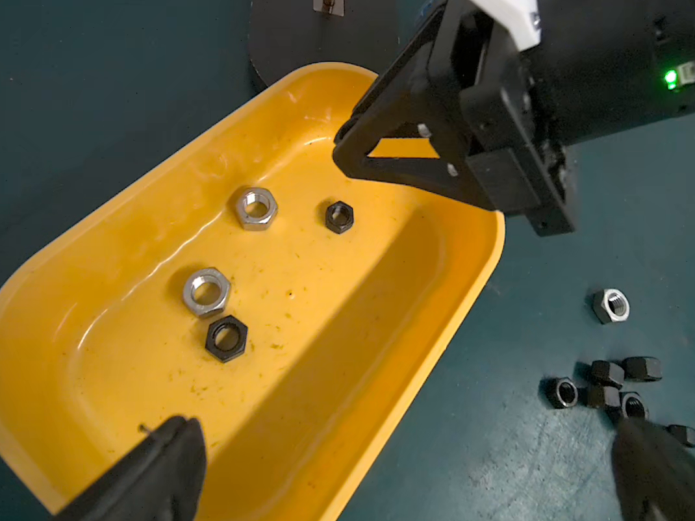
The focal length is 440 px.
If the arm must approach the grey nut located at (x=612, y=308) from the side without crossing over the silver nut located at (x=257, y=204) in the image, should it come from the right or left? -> Right.
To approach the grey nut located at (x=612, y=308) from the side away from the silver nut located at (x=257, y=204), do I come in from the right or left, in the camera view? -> Right.
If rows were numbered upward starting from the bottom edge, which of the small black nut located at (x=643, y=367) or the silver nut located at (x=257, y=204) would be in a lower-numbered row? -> The small black nut.
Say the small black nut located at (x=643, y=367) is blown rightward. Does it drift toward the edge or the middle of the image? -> The edge.
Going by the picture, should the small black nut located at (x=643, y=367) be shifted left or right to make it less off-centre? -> Left.
